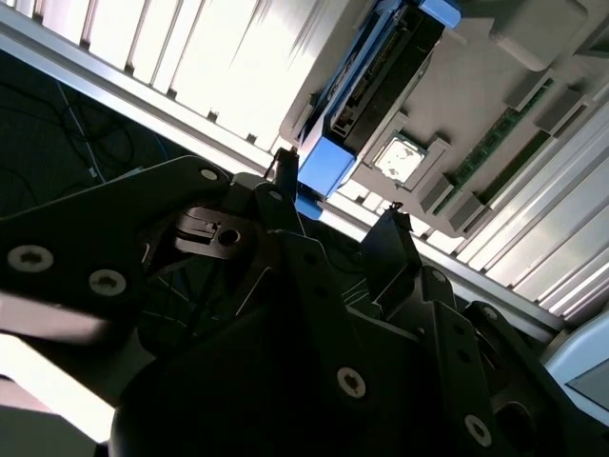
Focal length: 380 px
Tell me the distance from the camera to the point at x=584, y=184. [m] 0.346 metres.
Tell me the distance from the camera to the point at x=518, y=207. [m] 0.361 metres.
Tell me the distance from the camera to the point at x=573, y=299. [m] 0.410 metres.
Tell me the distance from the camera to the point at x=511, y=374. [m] 0.100 metres.
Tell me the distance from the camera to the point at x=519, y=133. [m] 0.320 metres.
